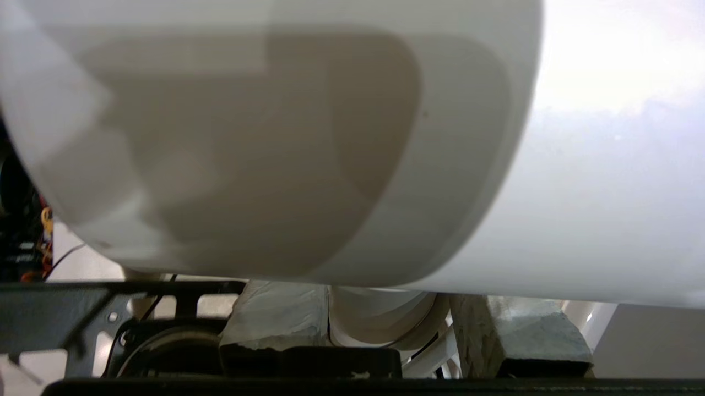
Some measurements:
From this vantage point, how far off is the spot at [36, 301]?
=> roughly 24.0cm
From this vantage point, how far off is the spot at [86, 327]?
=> roughly 25.7cm
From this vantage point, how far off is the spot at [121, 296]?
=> roughly 26.0cm
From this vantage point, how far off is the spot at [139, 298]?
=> roughly 26.5cm
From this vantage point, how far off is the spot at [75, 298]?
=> roughly 24.7cm
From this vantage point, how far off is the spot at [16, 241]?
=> roughly 51.9cm
